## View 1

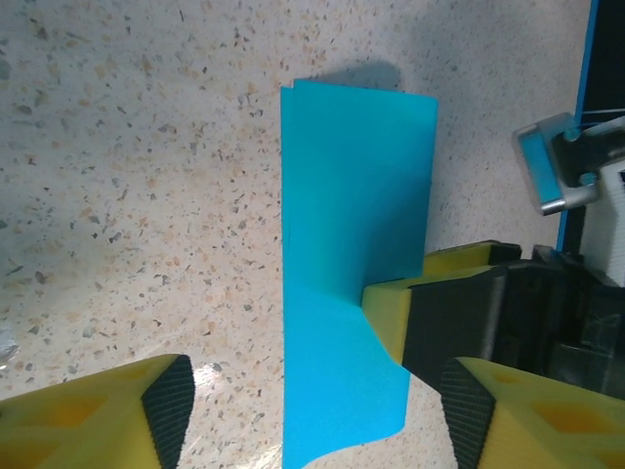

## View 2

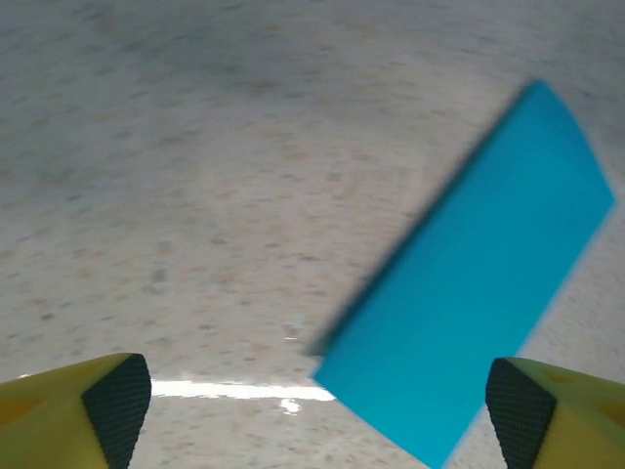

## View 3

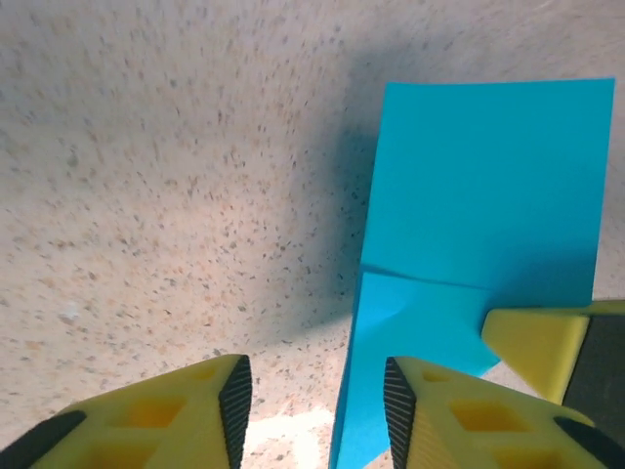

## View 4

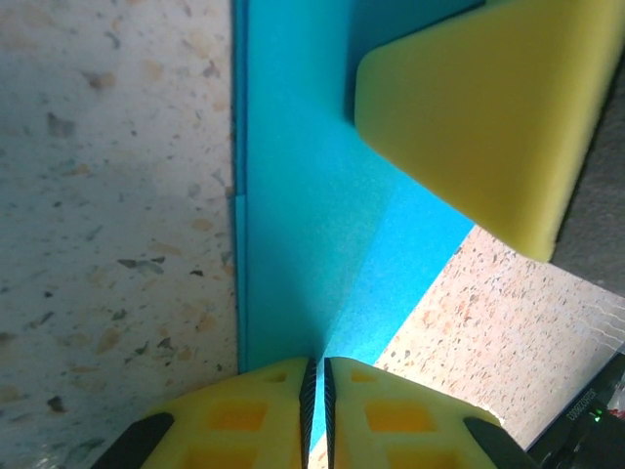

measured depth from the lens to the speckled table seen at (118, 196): 2 inches
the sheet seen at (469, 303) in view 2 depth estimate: 8 inches
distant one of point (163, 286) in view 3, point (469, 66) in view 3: point (469, 66) in view 3
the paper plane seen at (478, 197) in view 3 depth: 7 inches
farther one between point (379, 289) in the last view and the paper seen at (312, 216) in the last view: point (379, 289) in the last view
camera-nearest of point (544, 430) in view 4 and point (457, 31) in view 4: point (457, 31) in view 4
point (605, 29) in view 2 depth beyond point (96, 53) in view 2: 3 inches
